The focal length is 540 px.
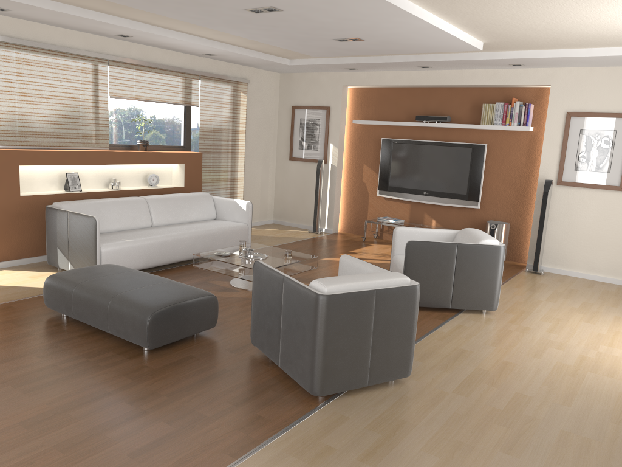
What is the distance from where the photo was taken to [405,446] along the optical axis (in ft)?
9.01

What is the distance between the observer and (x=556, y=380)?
11.9 ft

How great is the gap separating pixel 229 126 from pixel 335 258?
2750 mm

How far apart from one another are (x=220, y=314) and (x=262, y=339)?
98 cm

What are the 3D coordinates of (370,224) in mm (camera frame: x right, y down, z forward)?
(949, -140, 8540)

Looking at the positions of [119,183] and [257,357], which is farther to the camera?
[119,183]

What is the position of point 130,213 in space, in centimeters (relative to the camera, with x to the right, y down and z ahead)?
(-203, -22, 606)

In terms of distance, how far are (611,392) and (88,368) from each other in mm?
3361

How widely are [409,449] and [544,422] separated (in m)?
0.91

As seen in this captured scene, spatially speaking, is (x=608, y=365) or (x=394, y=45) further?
(x=394, y=45)

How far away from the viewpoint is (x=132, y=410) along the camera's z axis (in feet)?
9.61

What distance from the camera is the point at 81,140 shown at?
20.2ft

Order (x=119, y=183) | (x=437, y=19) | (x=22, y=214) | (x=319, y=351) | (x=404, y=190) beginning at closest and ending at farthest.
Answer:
1. (x=319, y=351)
2. (x=437, y=19)
3. (x=22, y=214)
4. (x=119, y=183)
5. (x=404, y=190)

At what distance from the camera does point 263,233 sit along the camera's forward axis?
8296mm

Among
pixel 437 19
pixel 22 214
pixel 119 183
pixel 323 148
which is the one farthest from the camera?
pixel 323 148

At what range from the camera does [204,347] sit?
3836 mm

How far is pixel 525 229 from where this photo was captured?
720 cm

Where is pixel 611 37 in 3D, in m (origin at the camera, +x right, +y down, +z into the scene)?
(2.81, -1.83, 5.03)

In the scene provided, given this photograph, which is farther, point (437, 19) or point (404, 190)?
point (404, 190)

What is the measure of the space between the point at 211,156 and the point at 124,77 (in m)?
1.76

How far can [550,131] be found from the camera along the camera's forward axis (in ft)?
21.8

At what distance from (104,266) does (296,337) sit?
2.12 m

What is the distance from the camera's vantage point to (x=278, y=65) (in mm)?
7900
